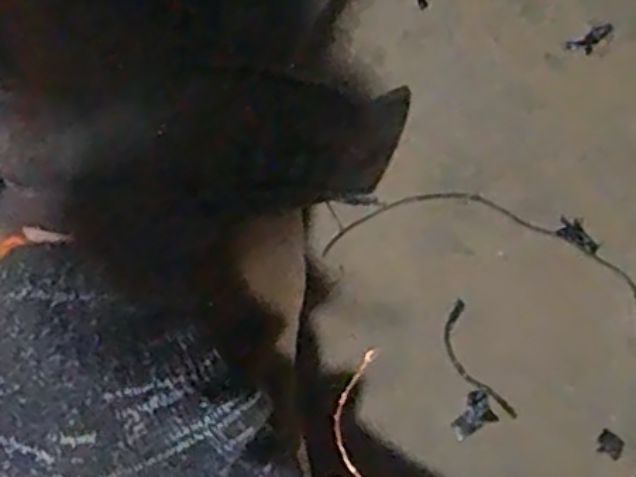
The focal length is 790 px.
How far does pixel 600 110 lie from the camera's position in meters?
0.797

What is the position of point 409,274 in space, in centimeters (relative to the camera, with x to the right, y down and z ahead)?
(8.6, 3.4, 74.5)

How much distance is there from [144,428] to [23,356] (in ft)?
0.125

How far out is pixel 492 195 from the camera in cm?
76.9

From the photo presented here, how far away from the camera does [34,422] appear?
206mm

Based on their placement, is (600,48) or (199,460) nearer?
(199,460)

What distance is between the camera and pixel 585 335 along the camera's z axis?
2.437 ft

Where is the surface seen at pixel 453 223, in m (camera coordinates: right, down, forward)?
(0.130, -0.014, 0.763)

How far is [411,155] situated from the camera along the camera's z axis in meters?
0.773

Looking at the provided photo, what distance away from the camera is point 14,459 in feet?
0.687

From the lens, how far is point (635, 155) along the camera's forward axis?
0.789 m

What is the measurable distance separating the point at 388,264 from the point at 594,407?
22.6 centimetres

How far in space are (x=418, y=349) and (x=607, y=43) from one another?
0.369 metres

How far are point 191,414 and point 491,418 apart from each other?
545 mm

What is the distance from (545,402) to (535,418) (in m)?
0.018

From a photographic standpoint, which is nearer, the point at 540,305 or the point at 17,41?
the point at 17,41

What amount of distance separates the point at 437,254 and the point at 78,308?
0.575 m

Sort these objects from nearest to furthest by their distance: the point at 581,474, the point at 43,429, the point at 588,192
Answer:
the point at 43,429 < the point at 581,474 < the point at 588,192

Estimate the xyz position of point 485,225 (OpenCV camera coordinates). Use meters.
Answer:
(0.161, -0.013, 0.764)

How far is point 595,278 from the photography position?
2.486 feet

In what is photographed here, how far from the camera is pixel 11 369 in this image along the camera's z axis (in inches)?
8.20

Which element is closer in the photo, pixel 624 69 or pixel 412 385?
pixel 412 385

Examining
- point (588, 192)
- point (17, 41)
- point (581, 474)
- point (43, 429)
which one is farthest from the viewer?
point (588, 192)
